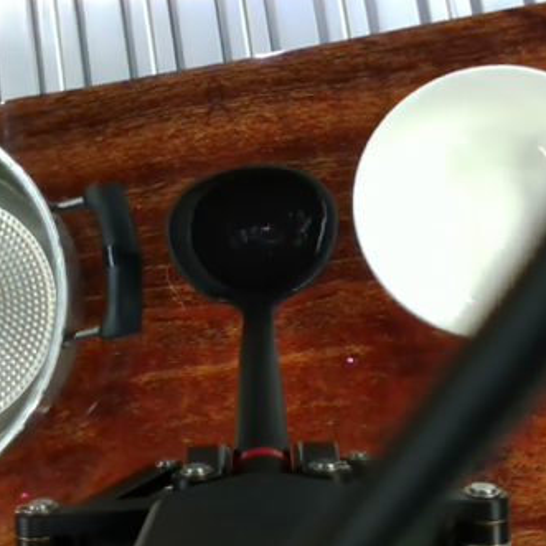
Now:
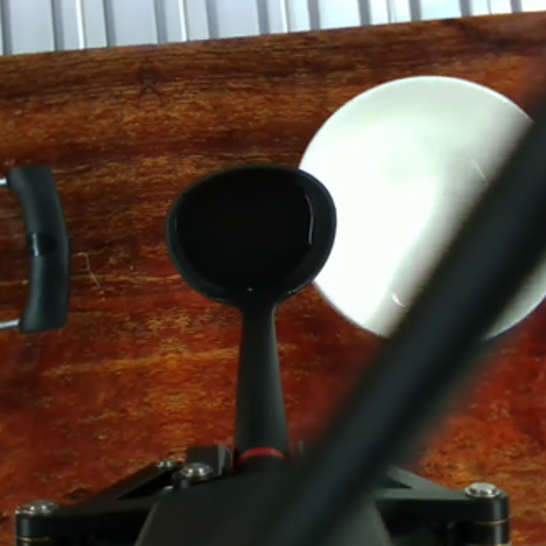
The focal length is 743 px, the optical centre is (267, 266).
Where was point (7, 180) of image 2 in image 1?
[84, 199]
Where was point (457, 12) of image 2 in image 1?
[520, 1]
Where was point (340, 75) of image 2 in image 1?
[403, 75]
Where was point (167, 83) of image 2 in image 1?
[234, 99]
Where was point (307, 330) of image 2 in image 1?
[382, 331]
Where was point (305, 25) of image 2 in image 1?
[365, 31]
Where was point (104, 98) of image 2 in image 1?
[176, 118]
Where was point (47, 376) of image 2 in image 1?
[134, 383]
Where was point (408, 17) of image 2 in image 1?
[469, 12]
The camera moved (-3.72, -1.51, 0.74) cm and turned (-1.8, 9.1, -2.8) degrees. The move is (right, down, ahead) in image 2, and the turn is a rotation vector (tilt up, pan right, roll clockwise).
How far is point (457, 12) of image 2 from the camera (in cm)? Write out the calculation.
Same point in image 1: (520, 1)
Lens distortion: small
With the camera's turn undone = (520, 1) rotated by (1.8, -9.1, 2.8) degrees = (409, -5)
Parallax in x = 409 − 457 = -48 px
Pixels from centre = 409 − 267 = 142 px
Depth = (focal length × move right − pixels from centre × move ahead) / parallax = (743 × (-3.72) − 142 × 0.74) / (-48) = (-2763.96 − 105.08) / (-48) = -2869.04 / (-48) = 59.8 cm
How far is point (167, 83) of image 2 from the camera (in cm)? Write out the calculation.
Same point in image 1: (234, 99)
Lens distortion: small
With the camera's turn undone = (234, 99) rotated by (1.8, -9.1, 2.8) degrees = (122, 66)
Parallax in x = 122 − 167 = -45 px
Pixels from centre = 122 − 267 = -145 px
Depth = (focal length × move right − pixels from centre × move ahead) / parallax = (743 × (-3.72) − (-145) × 0.74) / (-45) = (-2763.96 − (-107.3)) / (-45) = -2656.66 / (-45) = 59.0 cm
